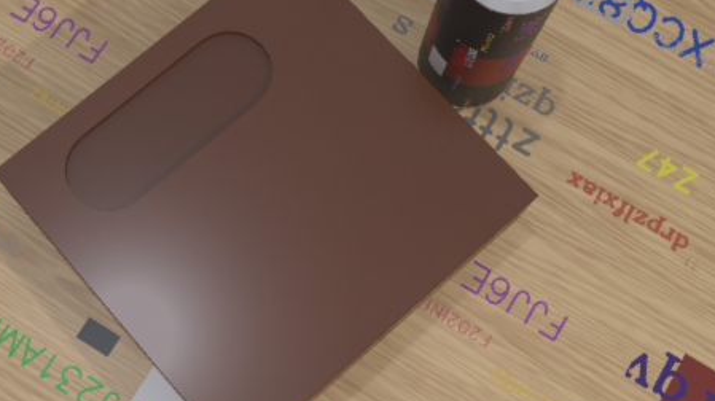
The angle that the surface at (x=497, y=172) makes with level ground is 0 degrees.
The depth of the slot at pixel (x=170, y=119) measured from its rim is 0.4 centimetres.
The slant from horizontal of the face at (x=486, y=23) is 90 degrees.
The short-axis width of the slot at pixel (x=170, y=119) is 4.4 centimetres.
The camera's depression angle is 75 degrees.
